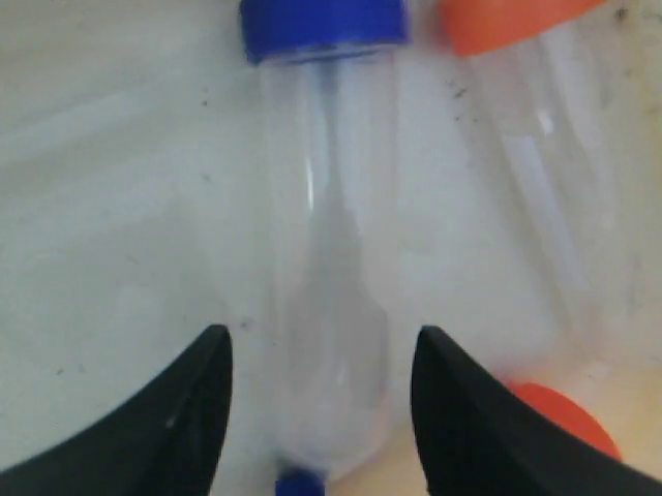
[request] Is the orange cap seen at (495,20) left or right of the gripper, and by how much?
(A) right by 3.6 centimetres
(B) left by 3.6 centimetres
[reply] A
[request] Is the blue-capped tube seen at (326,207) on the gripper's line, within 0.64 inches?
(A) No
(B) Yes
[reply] A
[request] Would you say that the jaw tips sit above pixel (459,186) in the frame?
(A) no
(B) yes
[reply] A
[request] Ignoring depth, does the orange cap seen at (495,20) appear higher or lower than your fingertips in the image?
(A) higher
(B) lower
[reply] A
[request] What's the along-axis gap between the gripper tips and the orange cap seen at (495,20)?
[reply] 1.5 centimetres.
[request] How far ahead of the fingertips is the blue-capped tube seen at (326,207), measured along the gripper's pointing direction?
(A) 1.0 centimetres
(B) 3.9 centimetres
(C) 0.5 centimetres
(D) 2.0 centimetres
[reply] D
